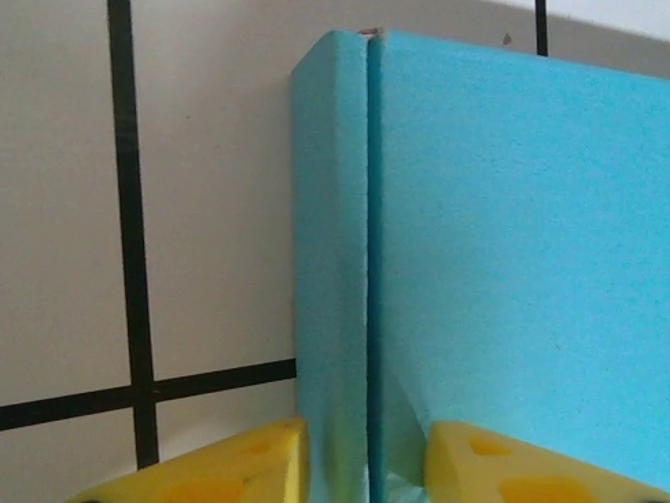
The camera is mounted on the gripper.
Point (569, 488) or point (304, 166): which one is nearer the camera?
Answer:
Point (569, 488).
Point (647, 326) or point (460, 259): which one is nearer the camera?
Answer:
Point (460, 259).
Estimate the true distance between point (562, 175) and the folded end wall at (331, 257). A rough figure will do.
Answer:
53 mm.
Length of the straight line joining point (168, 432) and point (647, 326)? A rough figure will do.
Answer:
108 mm.
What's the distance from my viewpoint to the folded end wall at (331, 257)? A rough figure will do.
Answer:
92 mm.
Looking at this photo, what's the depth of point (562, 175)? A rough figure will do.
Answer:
109 mm.
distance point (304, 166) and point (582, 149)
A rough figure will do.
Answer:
59 mm.
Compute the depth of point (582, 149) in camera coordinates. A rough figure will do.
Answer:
111 mm.
